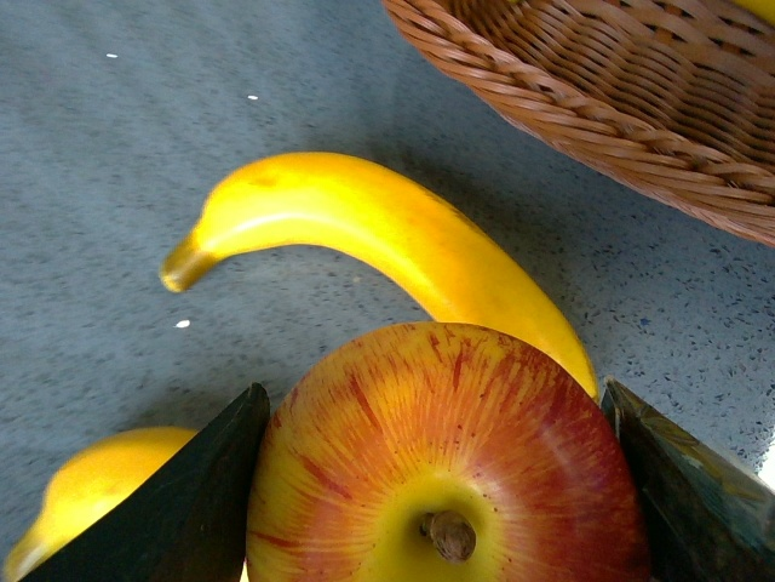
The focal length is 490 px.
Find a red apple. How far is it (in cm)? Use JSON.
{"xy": [437, 454], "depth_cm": 7.3}
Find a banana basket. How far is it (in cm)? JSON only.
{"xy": [649, 91], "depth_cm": 22.4}
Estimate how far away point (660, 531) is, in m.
0.077
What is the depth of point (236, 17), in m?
0.301
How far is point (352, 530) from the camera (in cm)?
7.1
